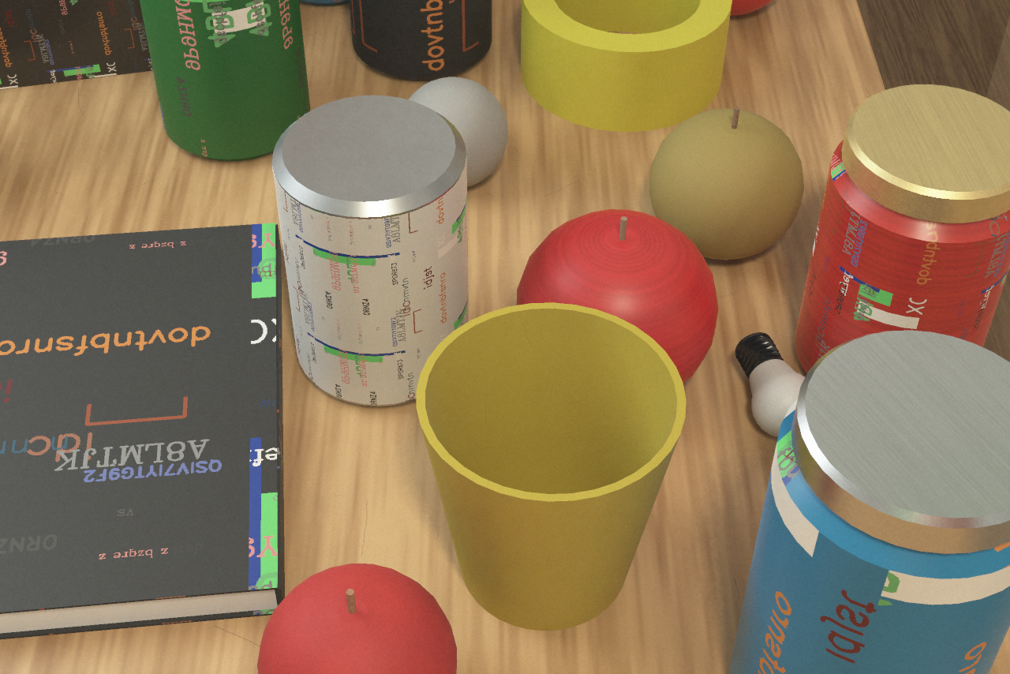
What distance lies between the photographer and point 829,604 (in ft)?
1.395

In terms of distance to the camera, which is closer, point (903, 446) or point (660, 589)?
point (903, 446)

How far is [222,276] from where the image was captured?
2.116 ft

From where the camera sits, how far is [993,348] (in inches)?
61.47

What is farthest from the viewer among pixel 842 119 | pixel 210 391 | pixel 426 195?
pixel 842 119

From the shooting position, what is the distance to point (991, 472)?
0.401 m

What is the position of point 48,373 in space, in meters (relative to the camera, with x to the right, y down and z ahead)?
(-0.187, 0.015, 0.603)

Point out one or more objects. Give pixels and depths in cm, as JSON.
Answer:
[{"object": "bulb", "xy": [768, 380], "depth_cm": 59.3}]

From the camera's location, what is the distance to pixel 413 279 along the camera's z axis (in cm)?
56.4

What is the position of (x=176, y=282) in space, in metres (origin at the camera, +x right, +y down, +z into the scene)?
(-0.143, -0.024, 0.642)

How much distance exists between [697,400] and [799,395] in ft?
0.639

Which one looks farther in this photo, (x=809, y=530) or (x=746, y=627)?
(x=746, y=627)

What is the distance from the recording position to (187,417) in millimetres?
586

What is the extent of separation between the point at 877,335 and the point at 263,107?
367 mm

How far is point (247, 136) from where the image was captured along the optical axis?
71.3 cm

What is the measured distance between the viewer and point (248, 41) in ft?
2.222

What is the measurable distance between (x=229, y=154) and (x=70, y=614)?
26.8 centimetres

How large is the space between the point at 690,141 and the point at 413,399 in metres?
0.167
